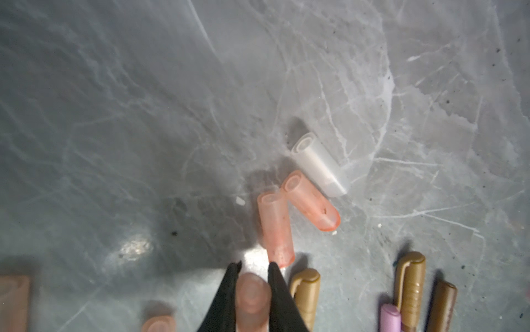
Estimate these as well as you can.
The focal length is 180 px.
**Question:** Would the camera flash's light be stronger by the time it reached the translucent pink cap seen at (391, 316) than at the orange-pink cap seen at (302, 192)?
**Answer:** no

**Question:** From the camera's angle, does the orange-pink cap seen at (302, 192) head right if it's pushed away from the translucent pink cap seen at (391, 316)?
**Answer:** no

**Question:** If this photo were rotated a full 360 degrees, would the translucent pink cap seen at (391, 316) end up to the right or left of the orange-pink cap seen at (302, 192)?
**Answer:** right

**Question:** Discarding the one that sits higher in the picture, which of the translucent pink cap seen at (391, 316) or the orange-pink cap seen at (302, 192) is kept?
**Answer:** the translucent pink cap

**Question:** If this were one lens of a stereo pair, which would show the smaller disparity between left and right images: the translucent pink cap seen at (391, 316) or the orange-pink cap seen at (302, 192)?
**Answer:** the translucent pink cap

